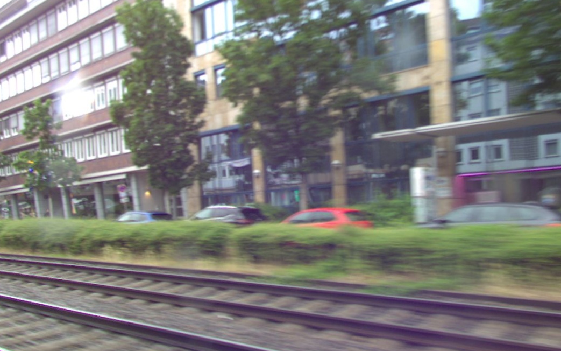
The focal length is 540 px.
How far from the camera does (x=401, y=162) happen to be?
71.9 feet

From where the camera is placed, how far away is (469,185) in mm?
21793

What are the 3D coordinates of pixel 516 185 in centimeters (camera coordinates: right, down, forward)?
(1151, 51, 2631)

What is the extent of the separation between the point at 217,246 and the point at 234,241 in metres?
0.48

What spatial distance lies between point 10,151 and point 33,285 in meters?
40.0

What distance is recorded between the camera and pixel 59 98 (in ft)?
132

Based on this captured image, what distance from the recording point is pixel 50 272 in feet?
43.6

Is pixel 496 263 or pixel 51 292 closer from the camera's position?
pixel 496 263

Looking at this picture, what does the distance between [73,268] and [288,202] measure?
14508 mm

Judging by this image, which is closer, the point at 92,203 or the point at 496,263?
the point at 496,263

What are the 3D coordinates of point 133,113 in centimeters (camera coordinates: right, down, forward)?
(-741, -298, 2721)

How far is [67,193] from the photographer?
39700 mm

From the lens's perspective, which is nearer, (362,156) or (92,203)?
(362,156)

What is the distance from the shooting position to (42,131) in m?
34.4

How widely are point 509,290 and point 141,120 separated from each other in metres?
20.6

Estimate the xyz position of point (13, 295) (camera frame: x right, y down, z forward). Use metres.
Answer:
(-4.76, 2.08, 9.42)

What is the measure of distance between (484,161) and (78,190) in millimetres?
30809

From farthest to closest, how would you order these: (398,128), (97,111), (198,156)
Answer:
(97,111)
(198,156)
(398,128)

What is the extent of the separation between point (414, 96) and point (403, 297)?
1499 centimetres

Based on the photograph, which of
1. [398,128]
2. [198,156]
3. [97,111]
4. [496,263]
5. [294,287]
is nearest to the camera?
[496,263]

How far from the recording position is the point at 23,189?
43.0 metres

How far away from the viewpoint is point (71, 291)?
975 cm

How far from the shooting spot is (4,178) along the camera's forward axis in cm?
4437
